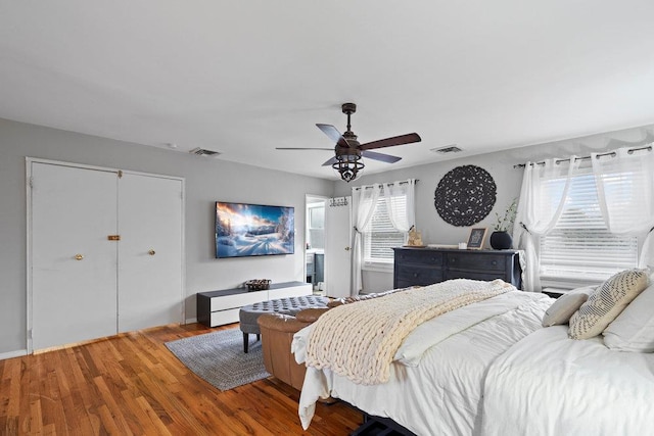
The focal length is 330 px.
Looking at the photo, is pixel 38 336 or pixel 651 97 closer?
pixel 651 97

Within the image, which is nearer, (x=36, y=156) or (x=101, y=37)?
(x=101, y=37)

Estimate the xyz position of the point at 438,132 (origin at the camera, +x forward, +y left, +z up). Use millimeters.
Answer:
(3900, -1313, 1007)

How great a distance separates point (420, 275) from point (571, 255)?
1.85m

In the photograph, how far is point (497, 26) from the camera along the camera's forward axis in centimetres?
192

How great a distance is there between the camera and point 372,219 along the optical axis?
20.7ft

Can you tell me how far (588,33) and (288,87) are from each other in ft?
6.57

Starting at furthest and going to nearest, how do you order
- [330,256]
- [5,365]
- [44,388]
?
1. [330,256]
2. [5,365]
3. [44,388]

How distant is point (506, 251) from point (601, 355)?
2.85 meters

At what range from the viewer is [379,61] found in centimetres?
231

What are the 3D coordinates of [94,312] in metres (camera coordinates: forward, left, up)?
(4.07, 2.85, -1.16)

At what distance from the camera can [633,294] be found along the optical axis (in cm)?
162

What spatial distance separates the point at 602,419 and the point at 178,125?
400 centimetres

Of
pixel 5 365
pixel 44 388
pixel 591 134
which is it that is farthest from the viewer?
pixel 591 134

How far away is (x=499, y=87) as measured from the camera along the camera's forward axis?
2713 millimetres

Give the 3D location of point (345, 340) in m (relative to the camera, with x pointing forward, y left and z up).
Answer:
(1.92, -0.11, -0.71)

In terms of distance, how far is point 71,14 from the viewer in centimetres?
182

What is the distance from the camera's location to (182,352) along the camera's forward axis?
3.64 m

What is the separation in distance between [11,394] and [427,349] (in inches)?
132

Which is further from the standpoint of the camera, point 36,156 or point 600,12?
point 36,156

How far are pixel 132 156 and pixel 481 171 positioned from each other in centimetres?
489

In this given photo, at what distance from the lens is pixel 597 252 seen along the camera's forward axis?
3887 mm

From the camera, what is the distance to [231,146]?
454 centimetres
